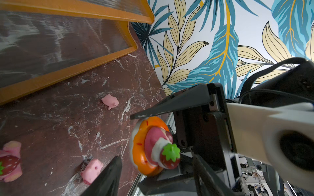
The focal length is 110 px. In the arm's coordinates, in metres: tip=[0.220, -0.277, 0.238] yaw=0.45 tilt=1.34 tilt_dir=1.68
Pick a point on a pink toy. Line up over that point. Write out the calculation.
Pink toy: pixel (152, 146)
Going straight down, the gripper lands at: (157, 159)
Gap right in the image ≈ -0.010 m
Gap up in the image ≈ 0.008 m
Image right, in the arm's axes = (cos(yaw), sin(yaw)) = (cos(0.45), sin(0.45)) = (0.900, 0.435)
Image up, in the arm's axes = (-sin(yaw), cos(yaw)) = (-0.435, 0.900)
Move = gap right * image right + gap up * image up = -0.010 * (0.900, 0.435) + 0.008 * (-0.435, 0.900) = (-0.012, 0.003) m
Target = tip + move = (0.220, -0.277) + (-0.012, 0.003) = (0.208, -0.274) m
Distance to move = sqrt((-0.012)^2 + 0.003^2) = 0.012 m
Already lined up (within 0.02 m)? 0.012 < 0.02, so yes
